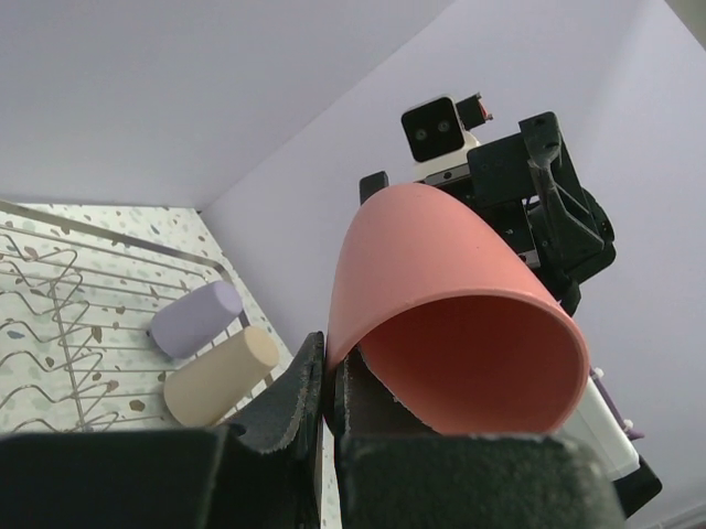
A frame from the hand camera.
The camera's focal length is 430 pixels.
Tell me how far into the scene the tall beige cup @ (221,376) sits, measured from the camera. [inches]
20.0 in
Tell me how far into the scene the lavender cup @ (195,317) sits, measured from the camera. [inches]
21.9 in
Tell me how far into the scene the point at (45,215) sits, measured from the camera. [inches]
22.2 in
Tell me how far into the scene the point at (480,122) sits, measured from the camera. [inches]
13.0 in
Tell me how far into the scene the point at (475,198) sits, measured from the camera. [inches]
11.3 in
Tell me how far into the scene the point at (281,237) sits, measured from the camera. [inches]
36.5 in
